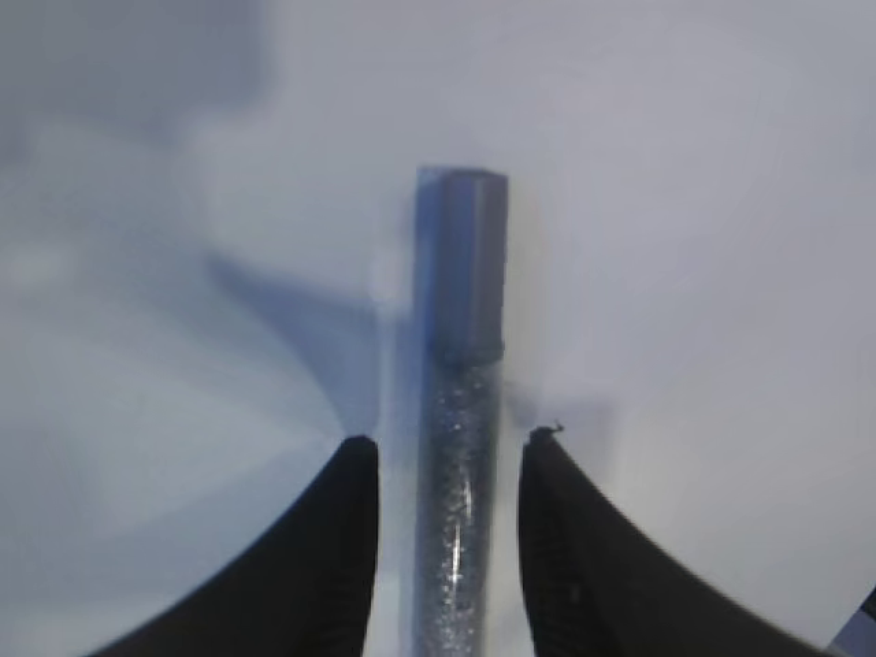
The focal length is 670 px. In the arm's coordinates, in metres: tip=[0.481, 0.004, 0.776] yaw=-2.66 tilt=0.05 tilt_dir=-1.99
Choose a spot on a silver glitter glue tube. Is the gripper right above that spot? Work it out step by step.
Silver glitter glue tube: pixel (463, 344)
Where the gripper would land: (449, 466)
Gap right in the image: about 0.002 m
Gap up in the image: about 0.025 m
Image right, in the arm's axes = (cos(yaw), sin(yaw)) = (cos(-2.66), sin(-2.66)) = (-0.886, -0.463)
Image up, in the arm's axes = (-sin(yaw), cos(yaw)) = (0.463, -0.886)
Move = gap right * image right + gap up * image up = 0.002 * (-0.886, -0.463) + 0.025 * (0.463, -0.886) = (0.010, -0.023) m
Goal = tip + move = (0.481, 0.004) + (0.010, -0.023) = (0.491, -0.019) m
Length of the move = sqrt(0.010^2 + (-0.023)^2) = 0.025 m
Lined up (within 0.02 m)? 0.025 >= 0.02, so no
